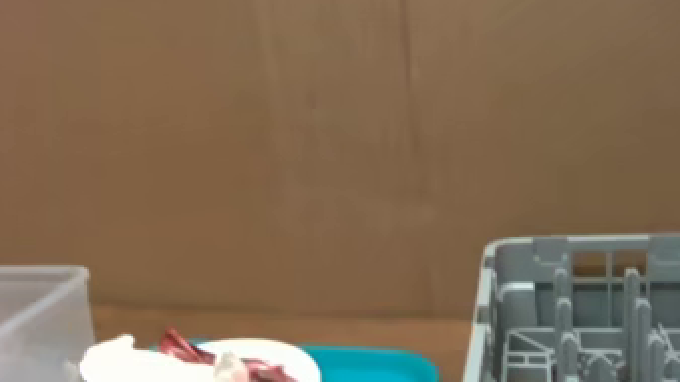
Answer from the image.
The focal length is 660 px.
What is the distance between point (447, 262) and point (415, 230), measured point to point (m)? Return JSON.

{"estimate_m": 0.046}

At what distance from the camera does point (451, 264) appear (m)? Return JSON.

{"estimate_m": 0.657}

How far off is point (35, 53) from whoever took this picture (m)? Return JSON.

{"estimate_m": 0.751}

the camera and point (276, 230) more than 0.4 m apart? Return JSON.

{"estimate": true}

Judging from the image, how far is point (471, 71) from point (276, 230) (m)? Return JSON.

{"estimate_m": 0.268}

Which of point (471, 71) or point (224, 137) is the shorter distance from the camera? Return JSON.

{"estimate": "point (471, 71)"}

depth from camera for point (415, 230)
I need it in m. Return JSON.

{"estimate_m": 0.659}

